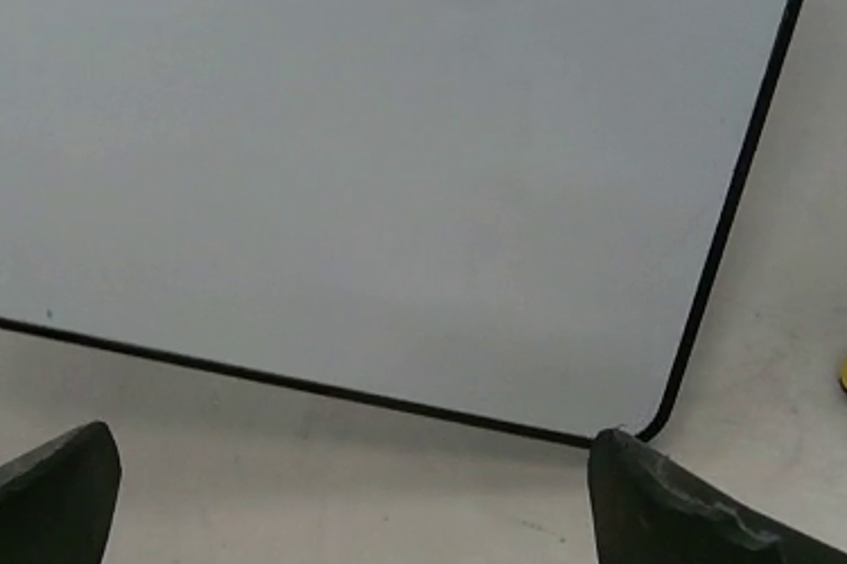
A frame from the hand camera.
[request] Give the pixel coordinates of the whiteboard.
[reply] (276, 84)
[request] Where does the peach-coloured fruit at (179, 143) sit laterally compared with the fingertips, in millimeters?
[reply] no peach-coloured fruit visible
